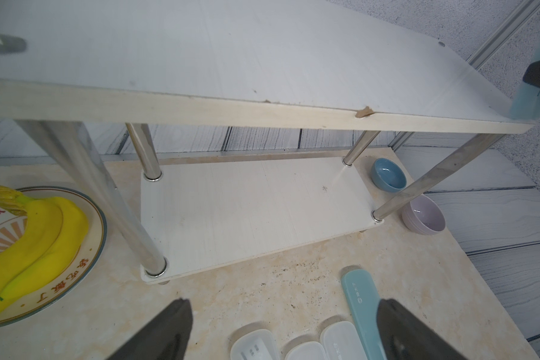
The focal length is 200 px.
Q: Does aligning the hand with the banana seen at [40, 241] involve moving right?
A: Nope
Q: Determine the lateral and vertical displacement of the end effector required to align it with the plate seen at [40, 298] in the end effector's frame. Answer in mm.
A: Left: 329 mm, then down: 160 mm
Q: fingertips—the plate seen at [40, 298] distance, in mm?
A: Around 386 mm
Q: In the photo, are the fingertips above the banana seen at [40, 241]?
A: Nope
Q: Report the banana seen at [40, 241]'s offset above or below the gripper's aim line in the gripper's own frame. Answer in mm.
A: Down: 88 mm
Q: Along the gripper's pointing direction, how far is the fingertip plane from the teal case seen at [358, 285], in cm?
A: Around 23.8 cm
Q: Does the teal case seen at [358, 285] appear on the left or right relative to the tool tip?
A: Right
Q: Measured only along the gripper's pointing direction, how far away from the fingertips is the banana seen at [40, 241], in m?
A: Around 0.148 m
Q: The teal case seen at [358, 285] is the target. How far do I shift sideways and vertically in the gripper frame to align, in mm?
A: Right: 172 mm, then down: 276 mm
